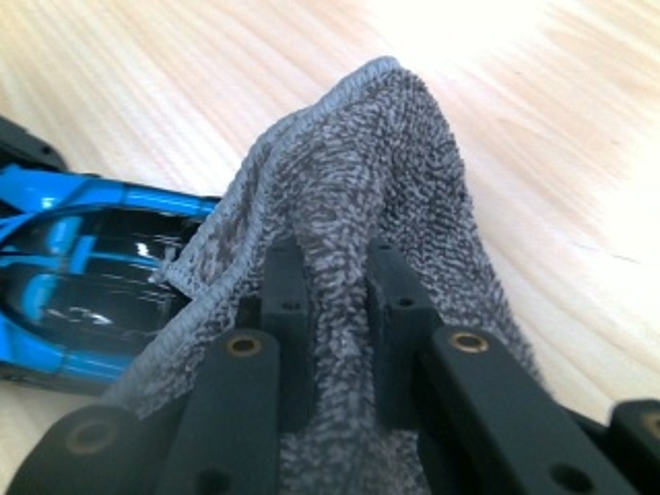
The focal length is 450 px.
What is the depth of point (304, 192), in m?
0.091
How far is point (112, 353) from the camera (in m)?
0.122
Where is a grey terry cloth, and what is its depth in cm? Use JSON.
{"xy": [351, 176], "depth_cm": 8.7}
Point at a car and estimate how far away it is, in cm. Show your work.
Pixel: (36, 304)
Endpoints: (33, 384), (71, 175)
Apparent size = √((71 - 33)² + (384 - 175)²) = 212 px
Physical size ≈ 6.4 cm
Depth = focal length · physical size / apparent size = 450 · 6.4 / 212 = 13.6 cm
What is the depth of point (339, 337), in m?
0.074
